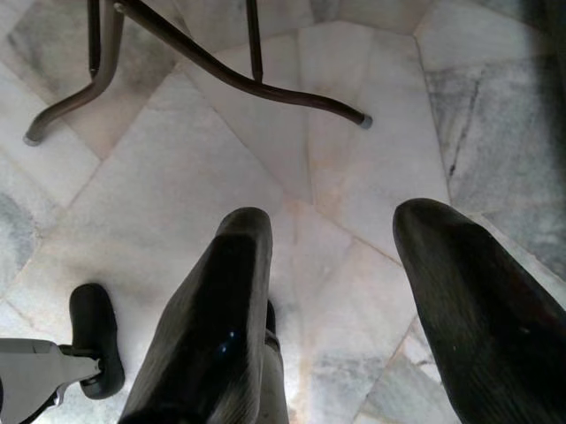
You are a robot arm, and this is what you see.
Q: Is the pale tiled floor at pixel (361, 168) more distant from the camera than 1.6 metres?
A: No.
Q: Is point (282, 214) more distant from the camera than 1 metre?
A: No.
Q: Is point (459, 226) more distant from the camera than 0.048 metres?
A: Yes.
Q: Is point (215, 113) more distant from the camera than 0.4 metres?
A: Yes.
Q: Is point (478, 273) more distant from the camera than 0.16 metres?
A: No.
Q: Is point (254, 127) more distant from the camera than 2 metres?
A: No.
